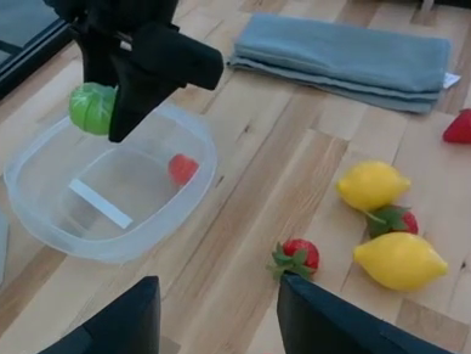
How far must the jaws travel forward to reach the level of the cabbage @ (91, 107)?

0.245 m

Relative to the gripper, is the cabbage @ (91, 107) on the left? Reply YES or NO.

YES

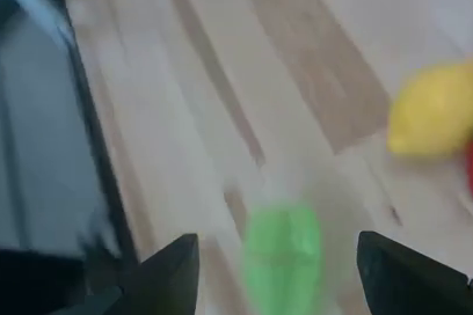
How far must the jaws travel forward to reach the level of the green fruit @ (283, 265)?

0.086 m

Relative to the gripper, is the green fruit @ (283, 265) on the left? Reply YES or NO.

NO

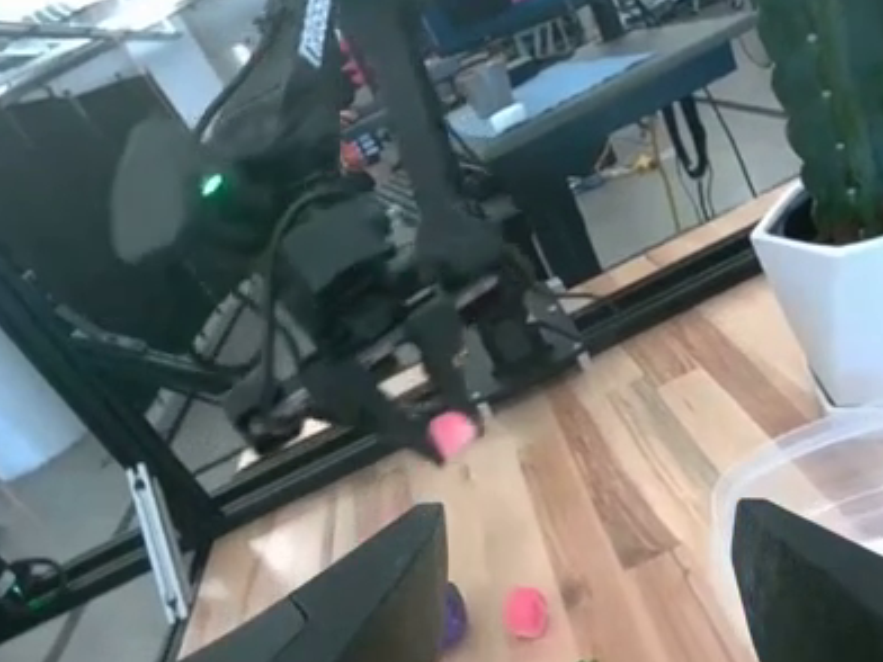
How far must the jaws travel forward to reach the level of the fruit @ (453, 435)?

0.271 m

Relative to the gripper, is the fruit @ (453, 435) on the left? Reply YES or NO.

YES

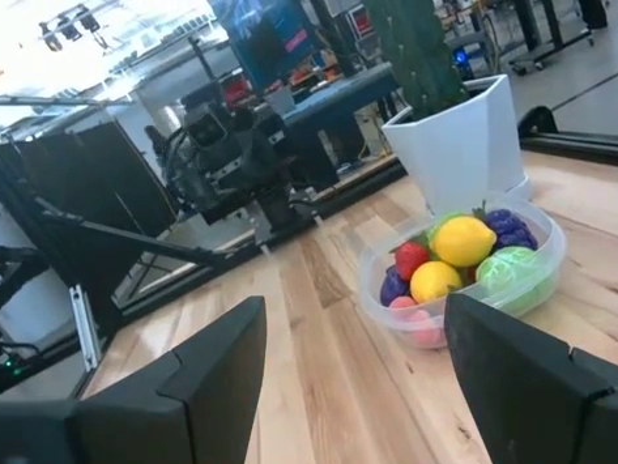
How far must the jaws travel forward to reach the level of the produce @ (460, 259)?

0.230 m

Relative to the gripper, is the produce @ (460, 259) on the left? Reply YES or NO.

NO

